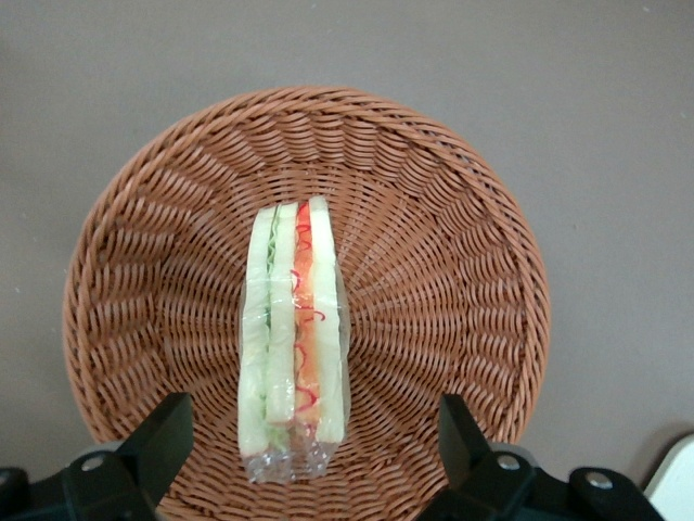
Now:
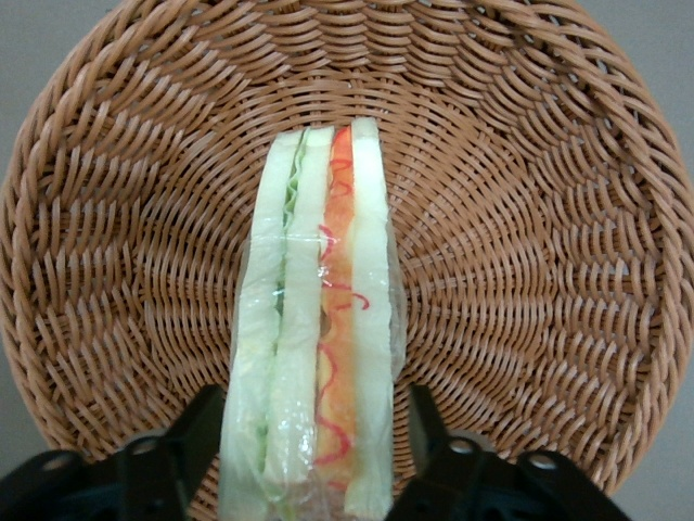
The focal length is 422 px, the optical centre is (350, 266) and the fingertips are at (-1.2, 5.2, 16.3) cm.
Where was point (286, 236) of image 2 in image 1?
[270, 278]
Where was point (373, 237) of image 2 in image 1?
[326, 274]
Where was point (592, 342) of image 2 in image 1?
[492, 339]
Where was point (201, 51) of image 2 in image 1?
[205, 160]
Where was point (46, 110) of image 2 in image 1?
[104, 206]
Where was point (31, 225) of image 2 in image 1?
[91, 284]
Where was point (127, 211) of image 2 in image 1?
[151, 269]
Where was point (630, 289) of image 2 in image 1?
[508, 298]
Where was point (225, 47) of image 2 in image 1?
[221, 156]
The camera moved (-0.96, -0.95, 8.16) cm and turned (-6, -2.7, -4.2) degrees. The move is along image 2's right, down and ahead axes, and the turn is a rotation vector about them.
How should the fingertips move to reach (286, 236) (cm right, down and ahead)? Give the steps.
In image 1: (270, 278)
Lens distortion: small
With the camera's turn undone = (270, 278) rotated by (6, 2.7, 4.2) degrees = (291, 229)
Disparity in y = 229 - 236 = -7 px, too small to triangulate
Depth ≈ 14.9 cm
Right of the camera = (x - centre x) · depth / focal length = (286 - 350) · 14.9 / 422 = -2.3 cm
Down from the camera = (y - centre y) · depth / focal length = (236 - 266) · 14.9 / 422 = -1.1 cm
Offset = (right, down, depth) - fingertips = (-2.3, -1.1, 14.9) - (-1.2, 5.2, 16.3) = (-1.1, -6.3, -1.4) cm
Would closing now pinch that exact spot? no
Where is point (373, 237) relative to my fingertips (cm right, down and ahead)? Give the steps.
In image 1: (326, 274)
Lens distortion: small
With the camera's turn undone = (326, 274) rotated by (6, 2.7, 4.2) degrees = (347, 229)
Disparity in x = 347 - 373 = -26 px
Pixels from centre = 347 - 350 = -3 px
Depth = (focal length · move right - pixels from centre · move ahead) / disparity = (422 · (-0.96) - (-3) · 8.16) / (-26) = (-405.12 - (-24.48)) / (-26) = -380.64 / (-26) = 14.6 cm
Right of the camera = (x - centre x) · depth / focal length = (373 - 350) · 14.6 / 422 = 0.8 cm
Down from the camera = (y - centre y) · depth / focal length = (237 - 266) · 14.6 / 422 = -1.0 cm
Offset = (right, down, depth) - fingertips = (0.8, -1.0, 14.6) - (-1.2, 5.2, 16.3) = (2.0, -6.2, -1.7) cm
Would closing now pinch that exact spot? no
